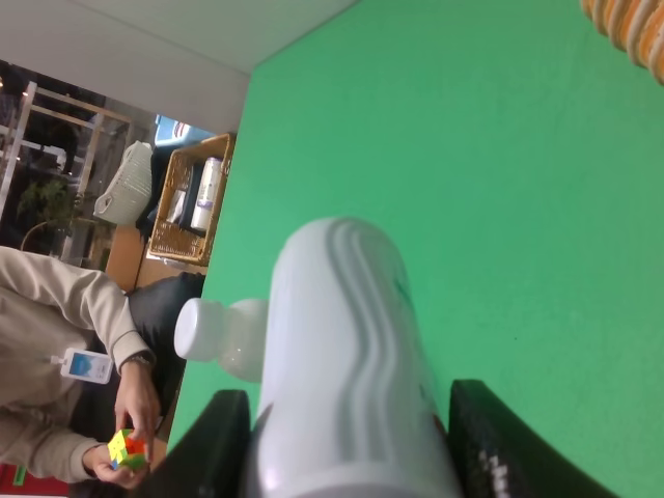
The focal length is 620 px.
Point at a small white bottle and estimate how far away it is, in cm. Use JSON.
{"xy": [201, 217], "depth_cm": 136.5}
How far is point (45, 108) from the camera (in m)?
3.567
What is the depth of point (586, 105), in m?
0.368
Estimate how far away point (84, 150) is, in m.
3.679
